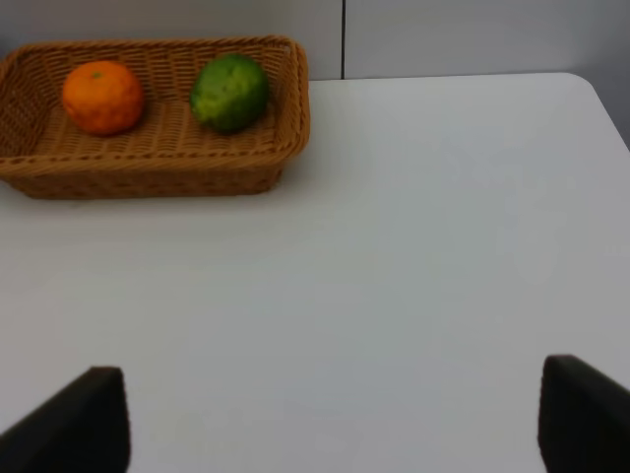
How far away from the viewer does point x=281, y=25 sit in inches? 25.2
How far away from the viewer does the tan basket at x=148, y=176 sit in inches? 20.2
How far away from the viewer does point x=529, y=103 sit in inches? 25.7
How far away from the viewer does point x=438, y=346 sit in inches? 17.2
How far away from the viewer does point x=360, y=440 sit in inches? 15.2
